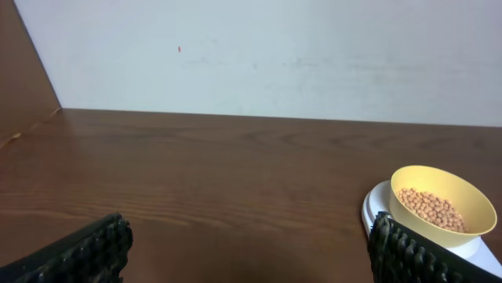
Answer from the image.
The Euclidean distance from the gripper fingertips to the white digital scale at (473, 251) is 38 centimetres.
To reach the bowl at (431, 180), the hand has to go right.
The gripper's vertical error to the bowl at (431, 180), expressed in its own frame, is 14 centimetres down.
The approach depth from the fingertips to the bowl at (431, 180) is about 24 centimetres.
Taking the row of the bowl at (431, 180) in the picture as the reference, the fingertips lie below it.
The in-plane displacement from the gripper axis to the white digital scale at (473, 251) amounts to 28 centimetres right and 20 centimetres down.
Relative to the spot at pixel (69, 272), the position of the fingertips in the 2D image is higher.
